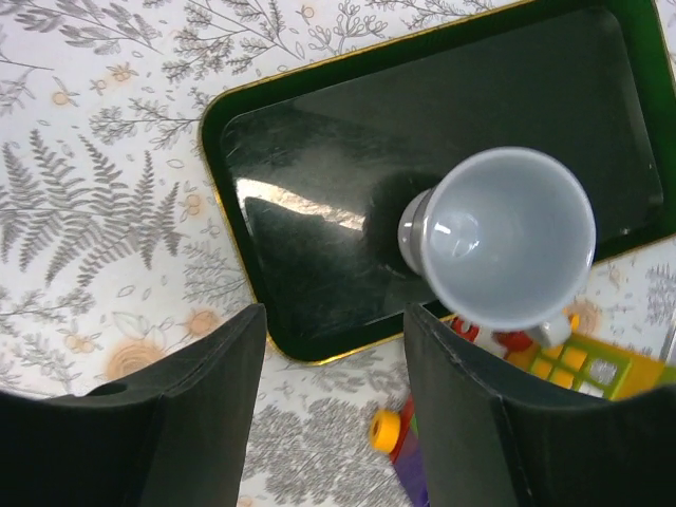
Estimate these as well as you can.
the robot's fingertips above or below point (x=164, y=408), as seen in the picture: above
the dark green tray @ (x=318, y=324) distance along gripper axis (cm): 6.8
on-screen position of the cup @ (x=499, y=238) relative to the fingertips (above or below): above
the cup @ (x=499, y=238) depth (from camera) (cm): 22.8
